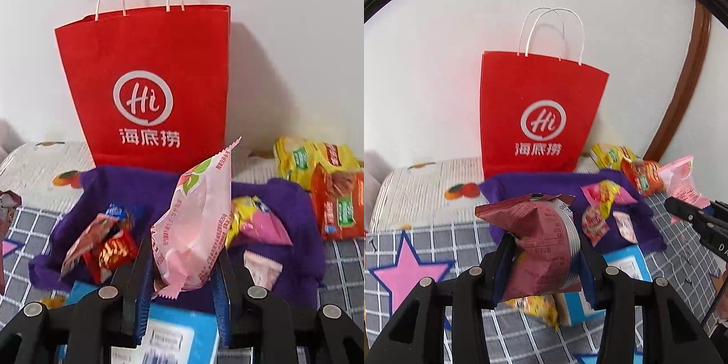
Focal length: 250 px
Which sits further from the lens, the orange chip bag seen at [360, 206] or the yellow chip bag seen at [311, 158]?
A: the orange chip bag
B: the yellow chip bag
B

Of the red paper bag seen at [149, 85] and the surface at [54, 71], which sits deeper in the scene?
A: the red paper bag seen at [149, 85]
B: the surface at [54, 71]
B

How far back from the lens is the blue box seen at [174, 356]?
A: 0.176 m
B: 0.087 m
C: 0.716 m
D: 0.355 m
A

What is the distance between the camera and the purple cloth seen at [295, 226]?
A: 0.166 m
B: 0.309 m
B

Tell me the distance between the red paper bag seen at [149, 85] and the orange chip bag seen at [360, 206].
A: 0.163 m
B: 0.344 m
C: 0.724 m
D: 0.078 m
B

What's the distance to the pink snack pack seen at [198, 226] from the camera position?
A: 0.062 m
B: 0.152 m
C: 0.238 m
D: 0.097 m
D

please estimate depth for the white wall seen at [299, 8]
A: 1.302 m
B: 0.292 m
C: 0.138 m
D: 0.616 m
B

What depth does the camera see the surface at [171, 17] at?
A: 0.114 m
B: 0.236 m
B

